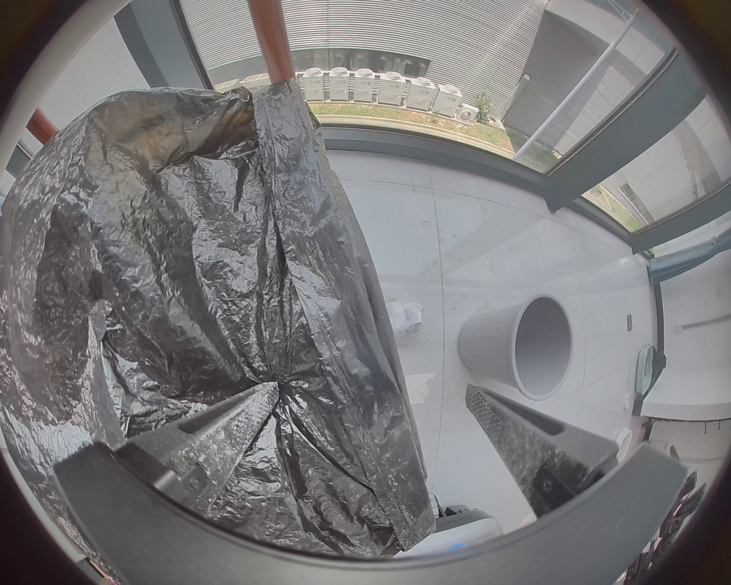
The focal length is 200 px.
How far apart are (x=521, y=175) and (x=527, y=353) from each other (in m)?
0.74

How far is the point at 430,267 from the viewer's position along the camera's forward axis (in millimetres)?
563

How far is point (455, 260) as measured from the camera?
0.57 m

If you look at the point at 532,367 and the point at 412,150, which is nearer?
the point at 532,367

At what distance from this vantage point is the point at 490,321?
40.2 centimetres

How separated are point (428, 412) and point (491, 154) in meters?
0.98

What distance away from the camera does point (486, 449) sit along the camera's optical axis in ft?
1.58

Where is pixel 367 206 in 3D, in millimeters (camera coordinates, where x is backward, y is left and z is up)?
(-574, -5, 263)

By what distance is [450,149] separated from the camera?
1.981ft

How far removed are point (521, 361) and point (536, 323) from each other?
0.11 metres

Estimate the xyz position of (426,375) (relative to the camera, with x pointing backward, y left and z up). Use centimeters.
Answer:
(-50.9, -16.8, -22.8)

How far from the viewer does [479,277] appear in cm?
57.6

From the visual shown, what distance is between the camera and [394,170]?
2.000 ft

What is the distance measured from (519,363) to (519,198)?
68.4 cm

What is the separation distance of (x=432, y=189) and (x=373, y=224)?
259 millimetres

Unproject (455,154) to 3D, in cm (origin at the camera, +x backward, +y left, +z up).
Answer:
(-60.3, -33.1, 51.4)

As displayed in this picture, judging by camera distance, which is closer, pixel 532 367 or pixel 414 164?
pixel 532 367

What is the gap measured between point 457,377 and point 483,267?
0.35 meters

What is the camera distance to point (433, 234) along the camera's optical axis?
1.910ft

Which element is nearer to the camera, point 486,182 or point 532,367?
point 532,367

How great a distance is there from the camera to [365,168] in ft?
1.97
